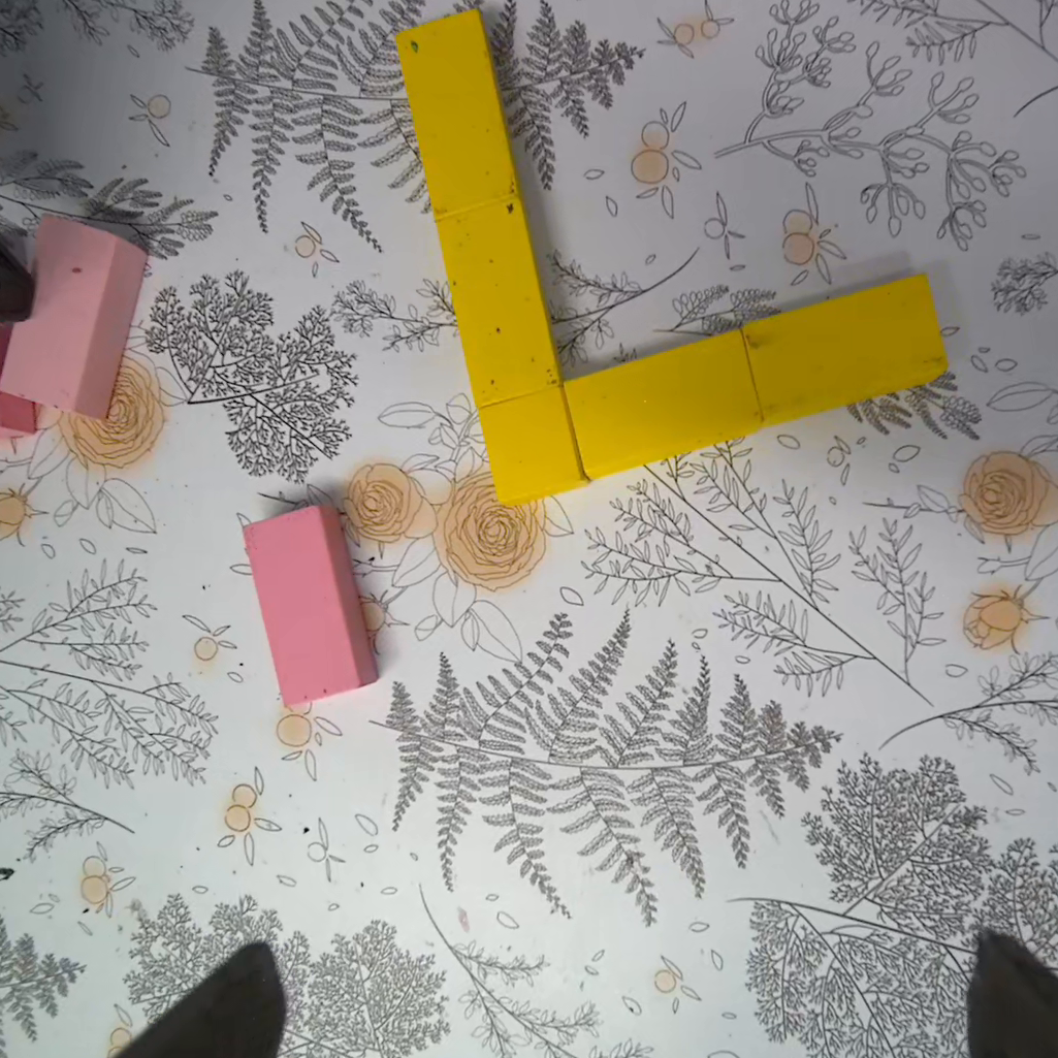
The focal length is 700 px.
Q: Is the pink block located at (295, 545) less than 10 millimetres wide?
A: No
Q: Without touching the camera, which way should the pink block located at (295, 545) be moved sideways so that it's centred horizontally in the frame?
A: Right
